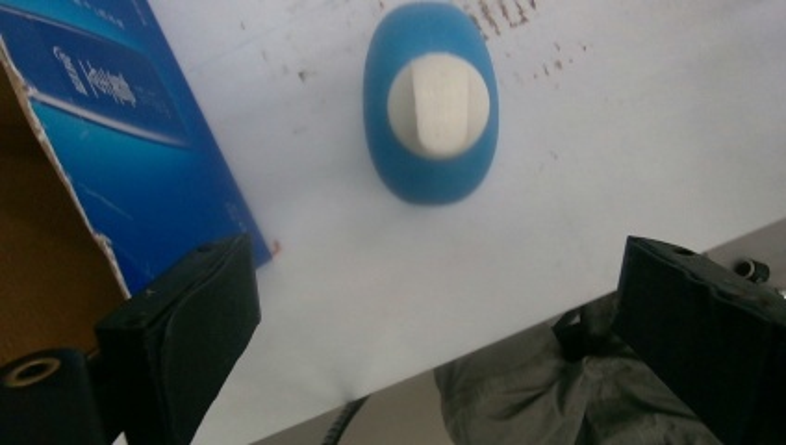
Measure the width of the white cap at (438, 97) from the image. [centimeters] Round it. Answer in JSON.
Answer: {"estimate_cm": 3}
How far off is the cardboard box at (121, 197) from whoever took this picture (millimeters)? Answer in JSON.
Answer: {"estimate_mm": 182}
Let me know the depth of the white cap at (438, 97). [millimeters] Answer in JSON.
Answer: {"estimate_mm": 120}
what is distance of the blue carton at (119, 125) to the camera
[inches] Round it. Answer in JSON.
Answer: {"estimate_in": 8}
